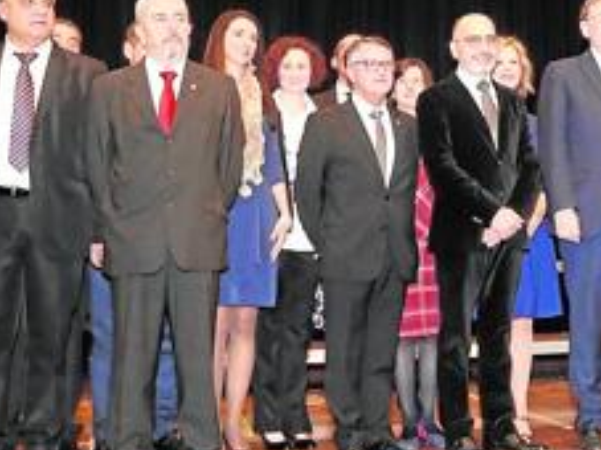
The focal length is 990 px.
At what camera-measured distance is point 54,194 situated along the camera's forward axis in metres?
3.28

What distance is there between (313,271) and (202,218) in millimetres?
711

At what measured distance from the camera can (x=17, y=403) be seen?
365 cm

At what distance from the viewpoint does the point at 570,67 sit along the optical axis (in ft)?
11.2

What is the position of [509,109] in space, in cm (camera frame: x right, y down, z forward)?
(71, -40, 335)

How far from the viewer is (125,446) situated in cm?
309

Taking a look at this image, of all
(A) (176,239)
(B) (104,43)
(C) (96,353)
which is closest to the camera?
(A) (176,239)

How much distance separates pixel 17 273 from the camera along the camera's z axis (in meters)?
3.31

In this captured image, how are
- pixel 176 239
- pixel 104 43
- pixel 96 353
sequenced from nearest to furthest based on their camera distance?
pixel 176 239 → pixel 96 353 → pixel 104 43

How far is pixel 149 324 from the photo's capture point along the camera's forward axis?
3.10 m

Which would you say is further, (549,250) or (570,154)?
(549,250)

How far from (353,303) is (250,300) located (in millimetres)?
510

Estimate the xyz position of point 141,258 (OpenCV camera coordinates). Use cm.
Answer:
(-45, 10, 308)

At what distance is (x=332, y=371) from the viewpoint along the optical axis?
3324 mm

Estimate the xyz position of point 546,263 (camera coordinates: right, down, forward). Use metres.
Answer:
(1.05, 0.16, 4.15)

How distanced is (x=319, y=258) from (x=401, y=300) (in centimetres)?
31

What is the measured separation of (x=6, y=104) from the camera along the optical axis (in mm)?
3293

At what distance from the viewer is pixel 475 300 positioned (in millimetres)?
3258

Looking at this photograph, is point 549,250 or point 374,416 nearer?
point 374,416

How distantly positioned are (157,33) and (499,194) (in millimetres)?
1174

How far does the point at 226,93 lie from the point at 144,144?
11.9 inches

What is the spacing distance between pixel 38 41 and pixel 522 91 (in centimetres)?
190

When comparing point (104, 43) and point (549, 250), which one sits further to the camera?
point (104, 43)
